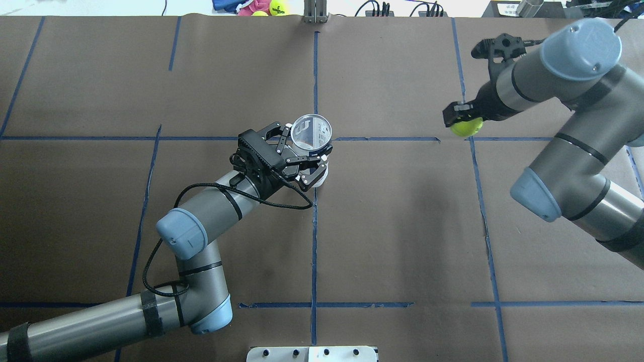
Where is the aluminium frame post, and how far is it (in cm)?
(315, 11), 99.1 cm
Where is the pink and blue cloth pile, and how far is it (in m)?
(239, 7), 1.156 m
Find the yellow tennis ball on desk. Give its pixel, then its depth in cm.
(276, 7), 112.5 cm
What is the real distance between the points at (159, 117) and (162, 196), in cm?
21.9
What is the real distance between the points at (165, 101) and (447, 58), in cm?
78.1
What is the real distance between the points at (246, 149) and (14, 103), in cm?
81.5
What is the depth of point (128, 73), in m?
0.969
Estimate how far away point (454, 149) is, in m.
0.891
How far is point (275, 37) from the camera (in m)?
1.015
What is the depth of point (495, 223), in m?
0.823
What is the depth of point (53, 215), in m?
0.820
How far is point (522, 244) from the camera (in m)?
0.802
